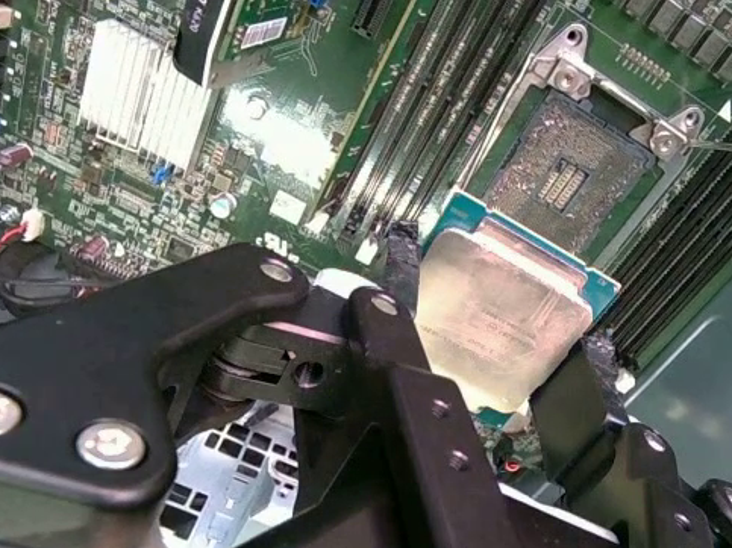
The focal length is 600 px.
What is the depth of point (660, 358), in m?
0.290
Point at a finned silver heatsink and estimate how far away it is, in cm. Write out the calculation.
Pixel: (149, 111)
Opposite edges: (87, 71), (206, 120)
Size in pixels = sqrt((206 - 87)^2 + (120 - 71)^2) = 129 px
True size: about 4.6 cm
Distance from the camera = focal length * true size / size in pixels = 600 * 4.6 / 129 = 21.4 cm
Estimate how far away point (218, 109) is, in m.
0.237
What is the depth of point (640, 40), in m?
0.216
